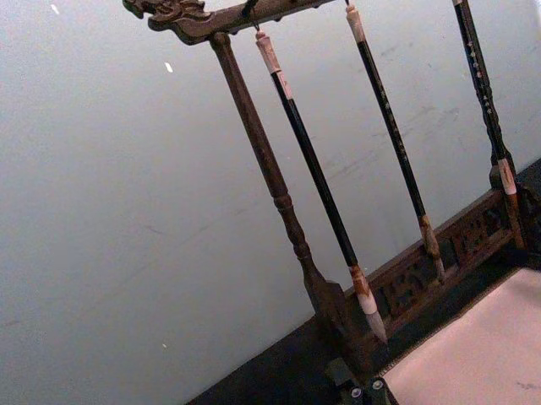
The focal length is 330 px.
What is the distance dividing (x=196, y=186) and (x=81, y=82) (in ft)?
0.48

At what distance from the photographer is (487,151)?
1.667ft

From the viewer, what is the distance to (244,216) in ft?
1.30

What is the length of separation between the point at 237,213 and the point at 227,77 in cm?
20.2

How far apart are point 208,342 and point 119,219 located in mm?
186

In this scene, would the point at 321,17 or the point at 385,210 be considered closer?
the point at 321,17

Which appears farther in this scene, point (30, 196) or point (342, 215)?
point (342, 215)

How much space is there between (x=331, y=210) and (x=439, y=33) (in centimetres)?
35.3

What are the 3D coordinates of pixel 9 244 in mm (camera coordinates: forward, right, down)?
(318, -252, 45)

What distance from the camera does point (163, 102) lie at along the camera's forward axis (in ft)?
1.12

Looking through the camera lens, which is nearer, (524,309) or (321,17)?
(524,309)

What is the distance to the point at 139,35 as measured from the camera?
0.32 metres

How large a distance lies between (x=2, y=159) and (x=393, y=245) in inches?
18.44

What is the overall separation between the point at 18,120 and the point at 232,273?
0.875 ft

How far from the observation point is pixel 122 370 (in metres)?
0.38

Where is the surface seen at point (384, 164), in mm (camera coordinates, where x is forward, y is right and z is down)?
(450, 152, -45)

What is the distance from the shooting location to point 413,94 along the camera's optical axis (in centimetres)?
44.6

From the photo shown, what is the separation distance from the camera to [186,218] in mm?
373

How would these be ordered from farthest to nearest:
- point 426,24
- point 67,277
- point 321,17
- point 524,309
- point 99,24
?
point 426,24, point 321,17, point 67,277, point 99,24, point 524,309

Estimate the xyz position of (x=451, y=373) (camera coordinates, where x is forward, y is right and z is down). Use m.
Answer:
(0.236, 0.129, 0.126)

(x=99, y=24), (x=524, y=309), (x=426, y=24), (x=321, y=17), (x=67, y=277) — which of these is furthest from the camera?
(x=426, y=24)

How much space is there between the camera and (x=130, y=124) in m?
0.33

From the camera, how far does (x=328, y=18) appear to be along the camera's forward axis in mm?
383
